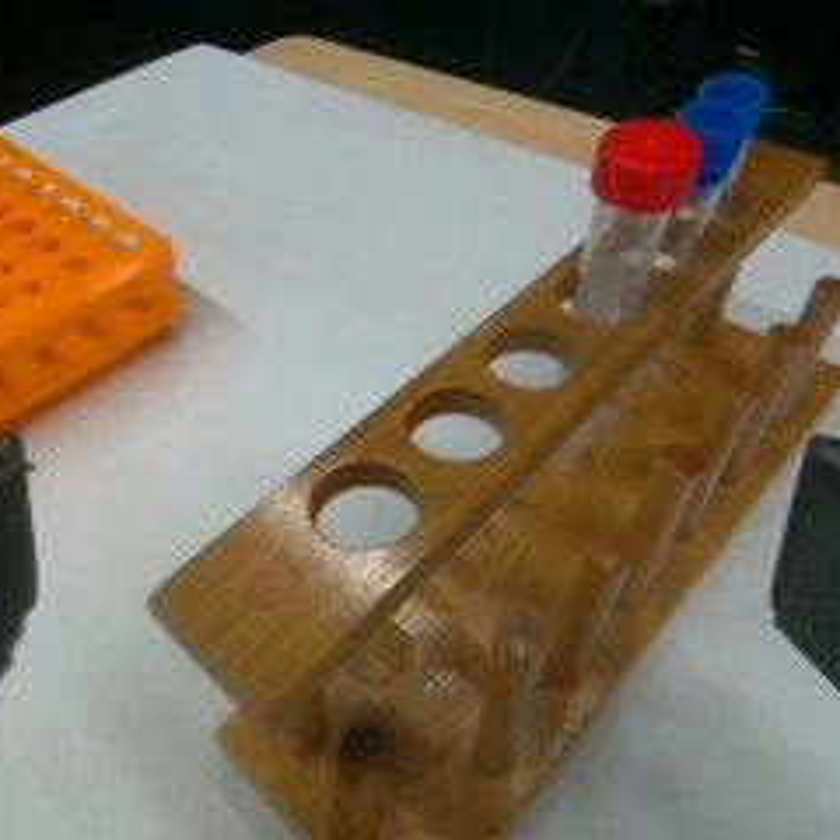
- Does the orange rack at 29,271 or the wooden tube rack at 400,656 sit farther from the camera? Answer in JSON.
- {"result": "orange rack"}
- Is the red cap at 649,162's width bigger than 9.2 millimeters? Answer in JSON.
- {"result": true}
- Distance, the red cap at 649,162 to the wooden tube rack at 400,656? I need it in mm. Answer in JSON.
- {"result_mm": 136}
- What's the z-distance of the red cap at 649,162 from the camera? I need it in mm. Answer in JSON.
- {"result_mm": 155}
